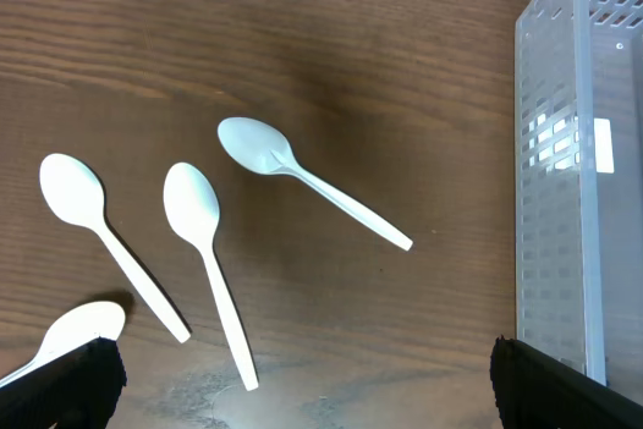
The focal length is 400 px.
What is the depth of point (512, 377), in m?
0.086
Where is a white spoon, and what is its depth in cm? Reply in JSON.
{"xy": [192, 208], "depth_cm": 28.5}
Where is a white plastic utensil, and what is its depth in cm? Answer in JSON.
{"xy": [72, 190], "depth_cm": 28.4}
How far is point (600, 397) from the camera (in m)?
0.064
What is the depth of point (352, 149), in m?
0.304
